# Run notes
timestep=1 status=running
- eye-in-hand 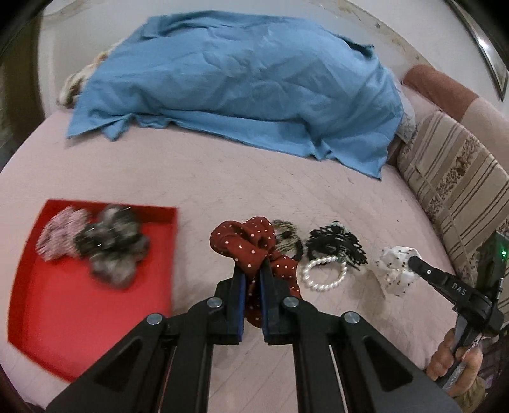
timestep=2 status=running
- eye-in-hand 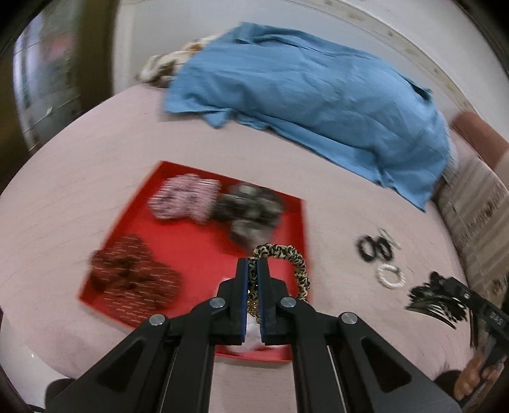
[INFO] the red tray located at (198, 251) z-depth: 230 mm
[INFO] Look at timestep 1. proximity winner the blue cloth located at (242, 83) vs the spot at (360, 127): the blue cloth located at (242, 83)
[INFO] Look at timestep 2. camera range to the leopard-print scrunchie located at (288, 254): 133 mm
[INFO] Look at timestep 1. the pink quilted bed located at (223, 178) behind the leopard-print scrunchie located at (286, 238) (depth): 64 mm
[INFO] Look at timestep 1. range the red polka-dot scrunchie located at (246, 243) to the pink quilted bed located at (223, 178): 248 mm
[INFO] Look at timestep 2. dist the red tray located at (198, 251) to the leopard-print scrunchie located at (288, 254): 135 mm
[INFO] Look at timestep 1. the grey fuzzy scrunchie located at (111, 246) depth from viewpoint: 170 mm
